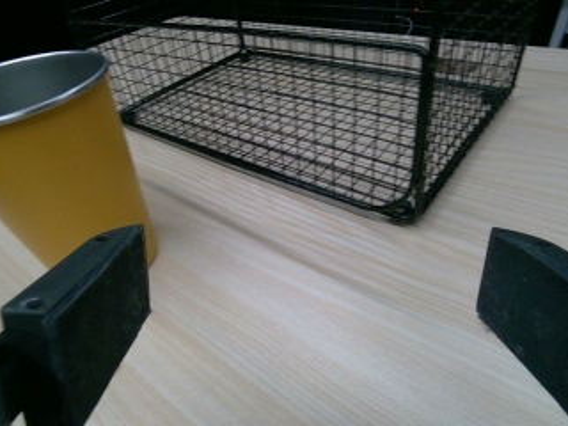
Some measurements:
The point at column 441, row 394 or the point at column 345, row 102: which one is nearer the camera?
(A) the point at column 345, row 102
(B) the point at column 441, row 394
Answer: B
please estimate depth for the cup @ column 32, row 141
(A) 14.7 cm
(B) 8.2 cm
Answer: A
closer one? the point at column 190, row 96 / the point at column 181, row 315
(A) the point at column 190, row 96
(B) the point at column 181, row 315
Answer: B
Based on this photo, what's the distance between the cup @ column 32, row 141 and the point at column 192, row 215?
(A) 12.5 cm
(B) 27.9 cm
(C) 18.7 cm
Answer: A
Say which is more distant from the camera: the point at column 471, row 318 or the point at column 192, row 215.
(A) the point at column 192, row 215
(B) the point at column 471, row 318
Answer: A
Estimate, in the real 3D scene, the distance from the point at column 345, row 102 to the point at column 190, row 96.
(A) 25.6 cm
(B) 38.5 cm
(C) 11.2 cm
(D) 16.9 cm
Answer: D
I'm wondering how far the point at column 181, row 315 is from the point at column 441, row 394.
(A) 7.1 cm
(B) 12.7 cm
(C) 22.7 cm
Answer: B
